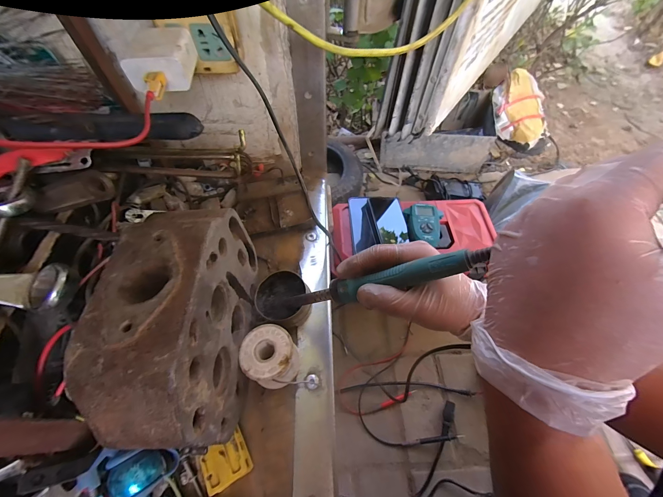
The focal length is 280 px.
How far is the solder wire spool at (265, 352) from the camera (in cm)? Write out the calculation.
Opposite edges: (268, 323), (269, 389)
True span ≈ 7.0 cm
Apparent span = sqrt((269 - 268)^2 + (389 - 323)^2) = 66 px
Distance from the camera = focal length * true span / apparent span = 280 * 7.0 / 66 = 29.7 cm
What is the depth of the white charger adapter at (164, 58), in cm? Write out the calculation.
Opposite edges: (119, 60), (197, 60)
True span ≈ 7.6 cm
Apparent span = 197 - 119 = 78 px
Distance from the camera = focal length * true span / apparent span = 280 * 7.6 / 78 = 27.3 cm
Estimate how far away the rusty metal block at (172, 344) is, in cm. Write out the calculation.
Opposite edges: (159, 213), (159, 449)
True span ≈ 21.7 cm
Apparent span = 449 - 213 = 236 px
Distance from the camera = focal length * true span / apparent span = 280 * 21.7 / 236 = 25.7 cm
